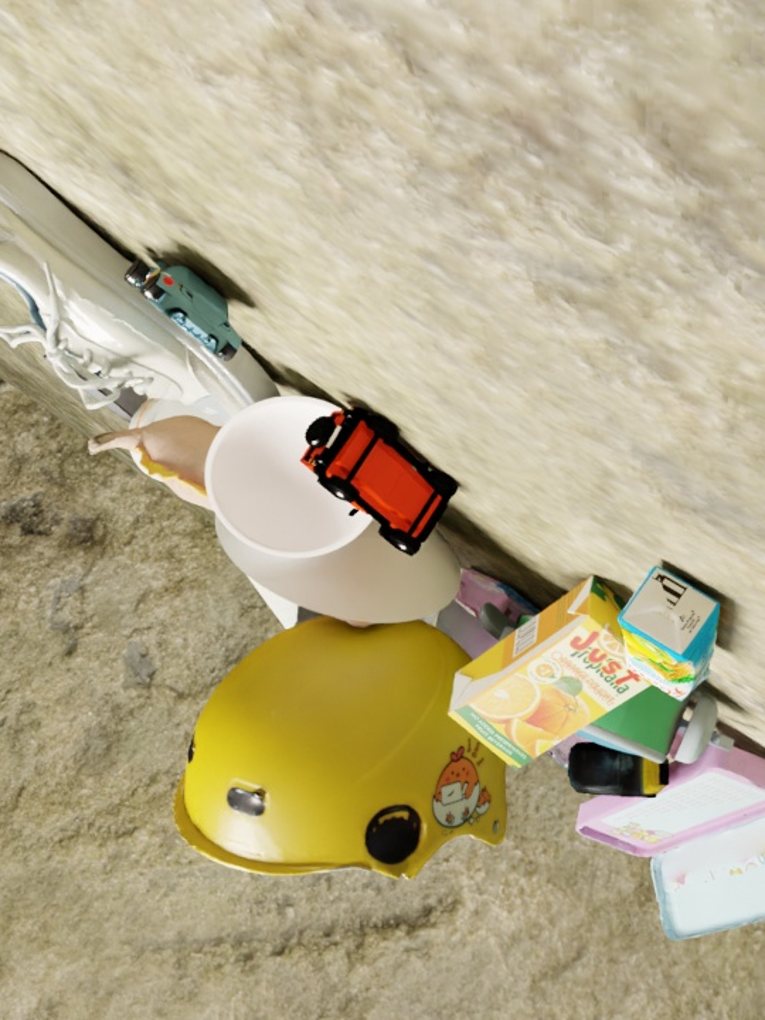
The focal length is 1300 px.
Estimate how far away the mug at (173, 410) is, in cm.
113.9
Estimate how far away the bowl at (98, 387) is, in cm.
126.2
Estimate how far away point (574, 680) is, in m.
1.002
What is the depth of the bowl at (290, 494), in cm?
81.7
